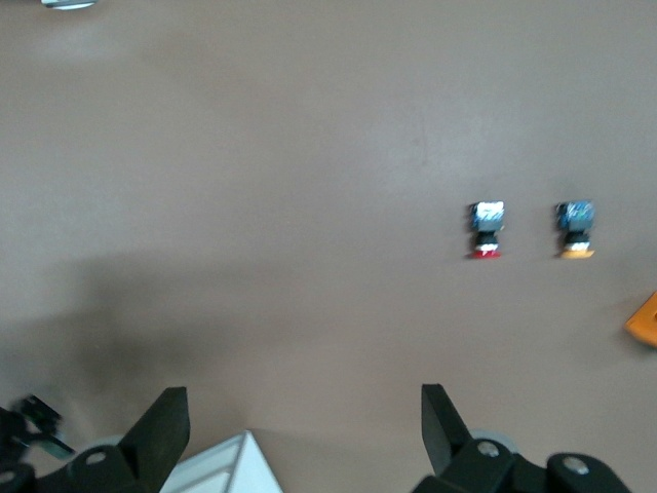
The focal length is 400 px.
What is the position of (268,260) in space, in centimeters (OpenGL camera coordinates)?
(-9.0, -1.8, -57.4)

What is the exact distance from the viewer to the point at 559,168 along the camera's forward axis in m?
0.56

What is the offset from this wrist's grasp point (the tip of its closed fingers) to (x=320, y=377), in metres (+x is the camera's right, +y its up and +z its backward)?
(-0.004, -0.133, -0.427)

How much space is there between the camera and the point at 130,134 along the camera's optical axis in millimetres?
554

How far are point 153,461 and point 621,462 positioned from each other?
75.3cm

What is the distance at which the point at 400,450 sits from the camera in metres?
0.60

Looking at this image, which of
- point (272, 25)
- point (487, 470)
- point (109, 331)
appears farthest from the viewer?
point (109, 331)

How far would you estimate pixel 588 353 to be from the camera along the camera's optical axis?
59.3 centimetres

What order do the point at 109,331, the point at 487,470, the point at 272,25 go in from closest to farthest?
1. the point at 487,470
2. the point at 272,25
3. the point at 109,331

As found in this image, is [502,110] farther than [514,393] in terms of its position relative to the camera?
No

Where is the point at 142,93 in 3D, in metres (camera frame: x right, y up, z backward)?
(-0.263, 0.215, -0.549)

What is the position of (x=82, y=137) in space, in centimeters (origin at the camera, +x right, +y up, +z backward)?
(-34.9, 15.6, -55.3)

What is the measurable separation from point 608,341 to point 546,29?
1.513 ft

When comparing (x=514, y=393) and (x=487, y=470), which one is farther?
(x=514, y=393)

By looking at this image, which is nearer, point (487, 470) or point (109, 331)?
point (487, 470)

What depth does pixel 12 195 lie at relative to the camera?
56.0 centimetres

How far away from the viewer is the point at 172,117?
55.3cm

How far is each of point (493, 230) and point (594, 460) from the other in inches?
19.10

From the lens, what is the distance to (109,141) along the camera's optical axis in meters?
0.55

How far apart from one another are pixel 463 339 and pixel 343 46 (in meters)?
0.45

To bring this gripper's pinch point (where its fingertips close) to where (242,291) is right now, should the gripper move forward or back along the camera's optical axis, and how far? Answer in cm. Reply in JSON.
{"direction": "forward", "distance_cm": 41.4}

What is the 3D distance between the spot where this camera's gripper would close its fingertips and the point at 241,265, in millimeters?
428

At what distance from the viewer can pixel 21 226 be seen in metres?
0.56

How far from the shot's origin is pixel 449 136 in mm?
559

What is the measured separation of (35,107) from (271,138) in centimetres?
33.2

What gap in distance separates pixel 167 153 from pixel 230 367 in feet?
1.05

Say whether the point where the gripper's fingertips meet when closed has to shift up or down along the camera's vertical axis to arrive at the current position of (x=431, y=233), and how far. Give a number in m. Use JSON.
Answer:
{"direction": "up", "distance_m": 0.081}
